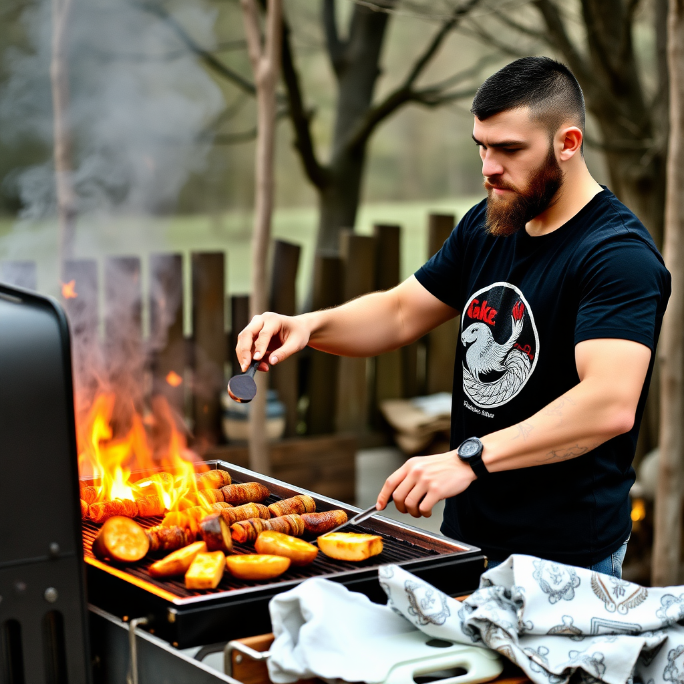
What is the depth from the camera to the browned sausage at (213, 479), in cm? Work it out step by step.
Edges: (197, 482), (230, 476)
Real span parallel to the image plane ≈ 8.7 cm
Apparent span = √((230 - 197)² + (482 - 476)²) = 34 px
Focal length ≈ 880 px
Depth = focal length · real span / apparent span = 880 · 8.7 / 34 = 225.2 cm
